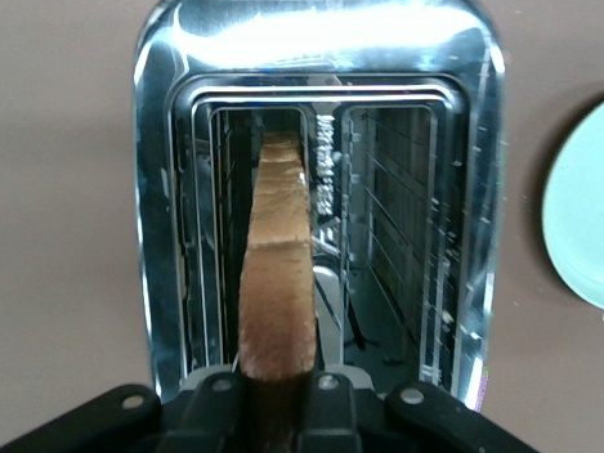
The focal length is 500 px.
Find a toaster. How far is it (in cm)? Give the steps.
Location: (371, 59)
Opposite edges: (135, 152), (502, 158)
Size in the image = √((502 − 135)² + (158 − 152)²) = 367 px
Real size ≈ 14.8 cm
Depth = focal length × real size / size in the image = 500 × 14.8 / 367 = 20.2 cm
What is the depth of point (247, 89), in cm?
18.8
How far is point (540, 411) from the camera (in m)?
0.455
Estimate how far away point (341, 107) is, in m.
0.194
